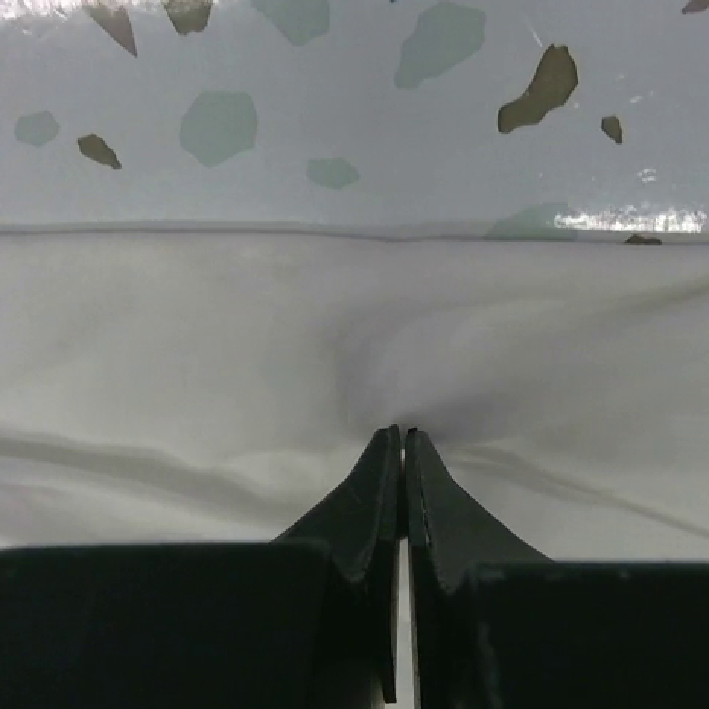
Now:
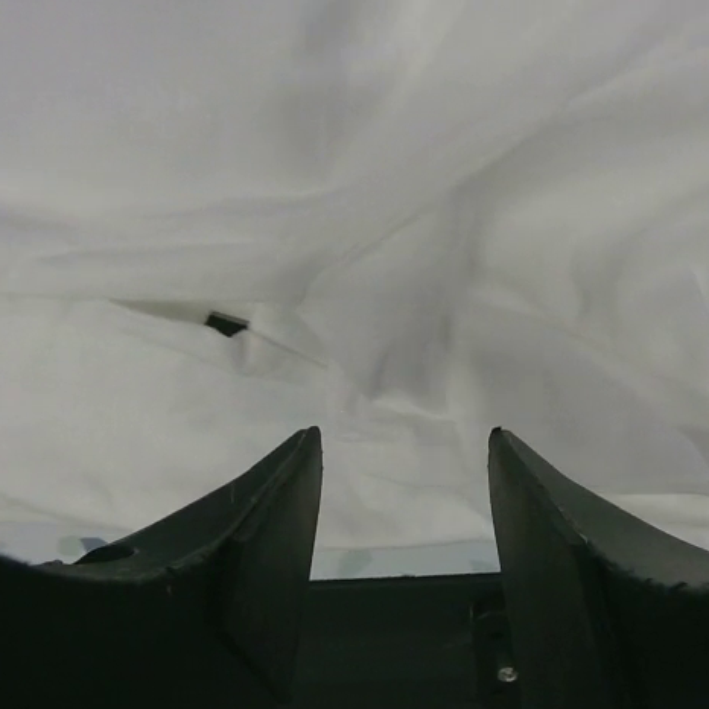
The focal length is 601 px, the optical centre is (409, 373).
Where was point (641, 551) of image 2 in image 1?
on the gripper
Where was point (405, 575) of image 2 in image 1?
out of view
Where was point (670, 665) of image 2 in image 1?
on the gripper
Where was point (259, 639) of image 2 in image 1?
on the gripper
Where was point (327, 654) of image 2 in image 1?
out of view
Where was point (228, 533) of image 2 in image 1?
on the gripper
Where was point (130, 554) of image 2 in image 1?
on the gripper
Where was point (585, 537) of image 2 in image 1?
on the gripper
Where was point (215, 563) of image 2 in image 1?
on the gripper
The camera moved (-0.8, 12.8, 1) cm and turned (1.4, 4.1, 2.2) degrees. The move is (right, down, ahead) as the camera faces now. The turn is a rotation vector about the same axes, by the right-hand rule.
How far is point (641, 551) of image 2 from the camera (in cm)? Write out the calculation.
In image 1: it moves with the camera, so can't triangulate
Estimated depth ≈ 7.4 cm
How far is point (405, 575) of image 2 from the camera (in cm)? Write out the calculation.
In image 1: out of view, so can't triangulate
Estimated depth ≈ 26.3 cm
